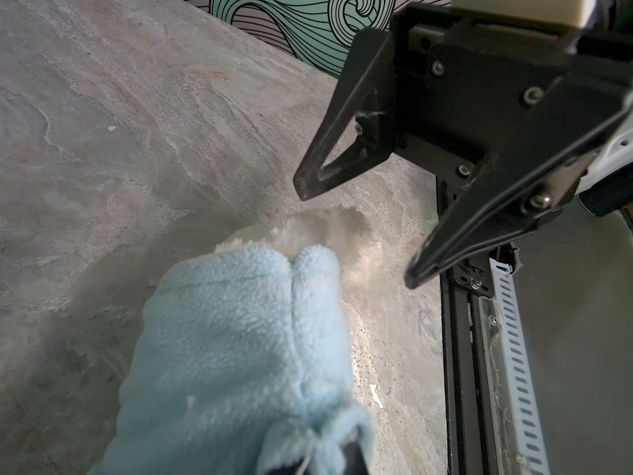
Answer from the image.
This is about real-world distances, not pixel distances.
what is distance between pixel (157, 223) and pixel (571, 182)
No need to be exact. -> Approx. 32 cm.
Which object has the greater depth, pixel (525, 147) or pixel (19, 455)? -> Pixel (19, 455).
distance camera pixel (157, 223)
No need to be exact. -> Approx. 28 cm.
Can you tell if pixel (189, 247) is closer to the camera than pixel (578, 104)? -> No.
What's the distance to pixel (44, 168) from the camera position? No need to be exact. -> Approx. 27 cm.
